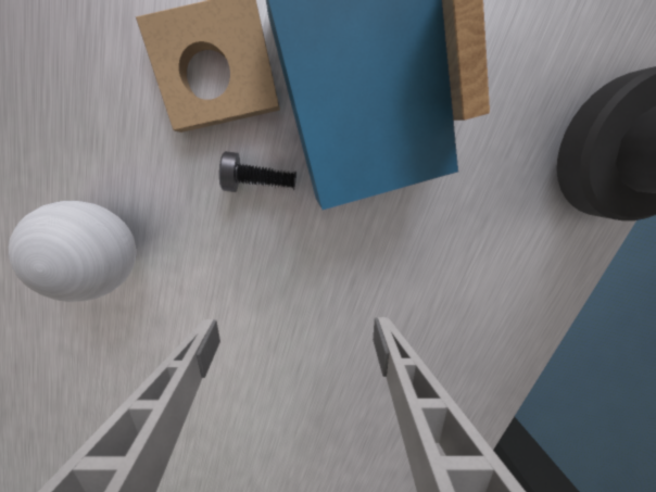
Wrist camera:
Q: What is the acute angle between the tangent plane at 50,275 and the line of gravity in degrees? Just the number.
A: 81
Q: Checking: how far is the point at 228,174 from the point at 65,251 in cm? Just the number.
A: 8.8
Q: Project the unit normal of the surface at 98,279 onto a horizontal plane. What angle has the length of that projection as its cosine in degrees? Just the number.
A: 40
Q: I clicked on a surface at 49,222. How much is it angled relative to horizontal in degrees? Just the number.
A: 49
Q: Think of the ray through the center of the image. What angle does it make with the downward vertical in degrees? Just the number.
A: 18
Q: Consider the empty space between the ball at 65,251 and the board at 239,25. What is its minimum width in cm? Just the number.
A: 5.9
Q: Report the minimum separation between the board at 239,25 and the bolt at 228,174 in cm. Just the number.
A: 1.6
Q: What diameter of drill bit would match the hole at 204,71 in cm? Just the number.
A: 2.7
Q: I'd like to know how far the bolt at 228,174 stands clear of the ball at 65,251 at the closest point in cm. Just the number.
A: 5.9
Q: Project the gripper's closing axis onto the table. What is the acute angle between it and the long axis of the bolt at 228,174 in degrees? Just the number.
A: 9
